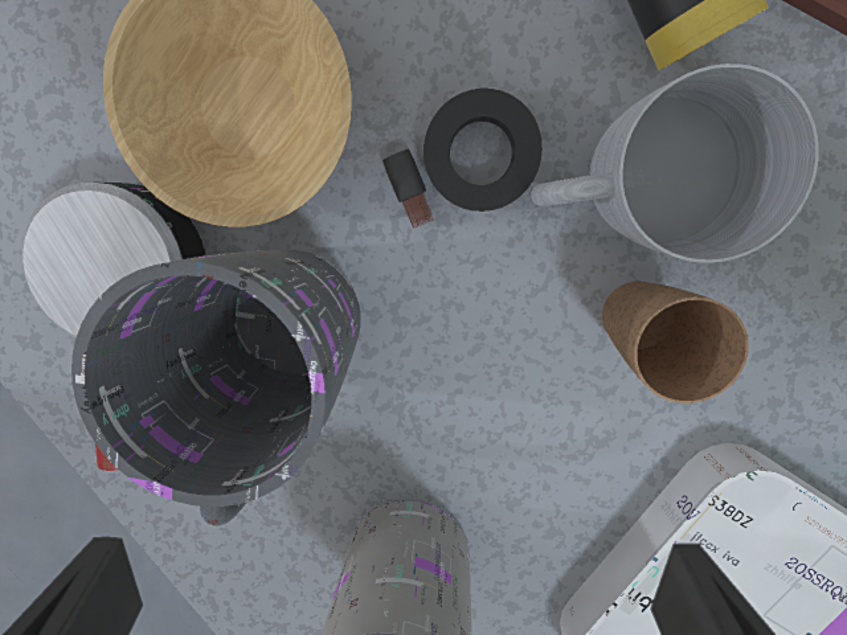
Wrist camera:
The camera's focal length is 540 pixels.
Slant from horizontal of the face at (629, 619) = 0°
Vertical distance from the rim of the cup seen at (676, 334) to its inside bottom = 64 millimeters
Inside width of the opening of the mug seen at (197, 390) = 83 millimeters
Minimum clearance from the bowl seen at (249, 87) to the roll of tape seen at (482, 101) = 37 millimeters
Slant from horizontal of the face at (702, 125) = 0°
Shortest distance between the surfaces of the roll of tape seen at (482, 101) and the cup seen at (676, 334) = 71 millimeters
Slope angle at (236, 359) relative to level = 85°
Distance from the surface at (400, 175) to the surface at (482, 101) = 53 millimeters
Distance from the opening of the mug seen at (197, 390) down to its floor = 116 millimeters
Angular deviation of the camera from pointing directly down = 13°
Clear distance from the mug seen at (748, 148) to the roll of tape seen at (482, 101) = 5 millimeters
